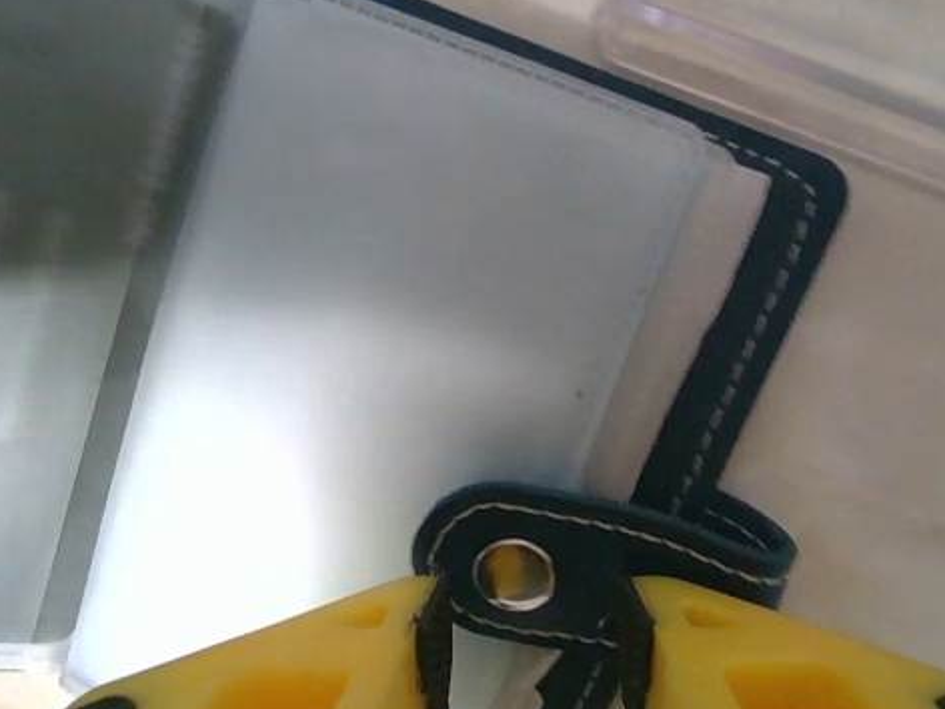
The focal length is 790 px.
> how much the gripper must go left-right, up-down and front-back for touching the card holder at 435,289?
1.3cm left / 3.2cm up / 2.3cm forward
